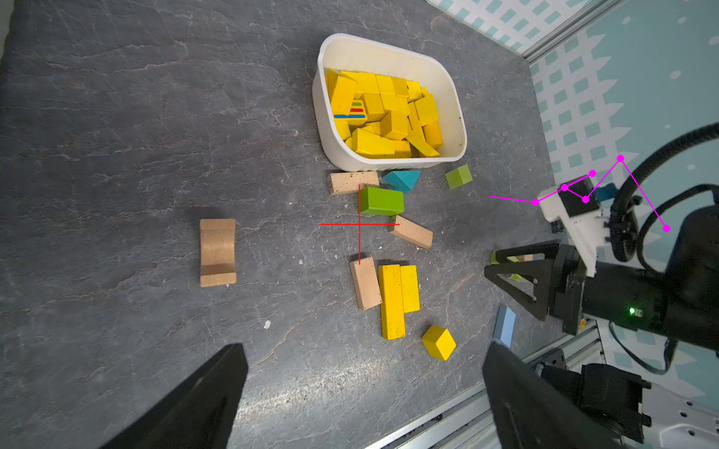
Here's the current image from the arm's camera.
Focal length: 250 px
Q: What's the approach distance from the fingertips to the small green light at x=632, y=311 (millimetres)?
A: 116 millimetres
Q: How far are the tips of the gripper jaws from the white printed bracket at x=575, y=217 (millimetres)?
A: 283 millimetres
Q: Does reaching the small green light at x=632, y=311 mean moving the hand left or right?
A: right
